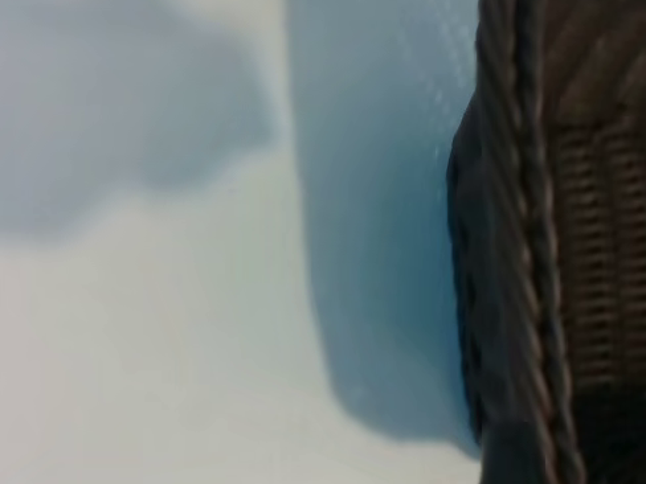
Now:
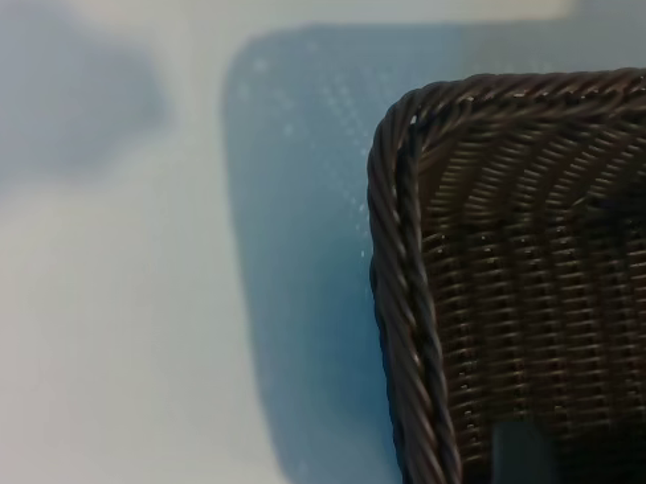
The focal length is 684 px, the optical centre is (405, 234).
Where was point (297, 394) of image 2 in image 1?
[352, 307]
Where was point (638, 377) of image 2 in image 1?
out of view
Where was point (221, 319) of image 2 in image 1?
[269, 212]
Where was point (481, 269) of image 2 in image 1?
[571, 178]
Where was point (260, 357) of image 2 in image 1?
[311, 260]
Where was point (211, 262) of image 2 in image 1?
[258, 143]
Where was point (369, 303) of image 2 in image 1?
[440, 208]
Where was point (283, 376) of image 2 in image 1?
[338, 284]
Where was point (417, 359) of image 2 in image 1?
[526, 253]
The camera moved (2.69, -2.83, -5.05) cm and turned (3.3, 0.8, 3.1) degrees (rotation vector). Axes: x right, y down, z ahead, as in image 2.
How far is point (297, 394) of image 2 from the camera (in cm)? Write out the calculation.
In image 1: (352, 307)
Lens distortion: small
Corrected for the turn = (352, 307) rotated by (-3.3, -0.8, -3.1) degrees = (347, 350)
Shift in x = 347 − 297 = 50 px
Pixels from centre = 347 − 405 = -58 px
Depth = (focal length × move right − pixels from centre × move ahead) ÷ shift = (684 × 2.69 − (-58) × (-5.05)) ÷ 50 = (1839.96 − 292.9) ÷ 50 = 1547.06 ÷ 50 = 30.9 cm
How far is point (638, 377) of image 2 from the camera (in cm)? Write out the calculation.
In image 1: out of view, so can't triangulate
Estimated depth ≈ 37.3 cm
